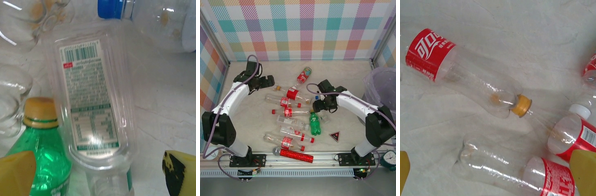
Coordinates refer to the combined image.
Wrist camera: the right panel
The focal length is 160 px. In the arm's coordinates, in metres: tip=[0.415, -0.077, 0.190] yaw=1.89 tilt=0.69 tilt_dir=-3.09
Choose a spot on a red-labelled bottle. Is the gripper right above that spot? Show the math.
Red-labelled bottle: pixel (523, 173)
Going straight down, the gripper lands at: (468, 143)
Offset right in the image ~ 0.074 m
Offset up in the image ~ -0.043 m
Image right, in the arm's axes = (cos(yaw), sin(yaw)) = (cos(1.89), sin(1.89)) = (-0.314, 0.949)
Image up, in the arm's axes = (-sin(yaw), cos(yaw)) = (-0.949, -0.314)
Move = offset right * image right + offset up * image up = 0.074 * (-0.314, 0.949) + (-0.043) * (-0.949, -0.314) = (0.018, 0.084) m
Goal = tip + move = (0.415, -0.077) + (0.018, 0.084) = (0.433, 0.007) m
Distance to move = sqrt(0.018**2 + 0.084**2) = 0.086 m
Lined up (within 0.02 m)? 0.086 >= 0.02, so no
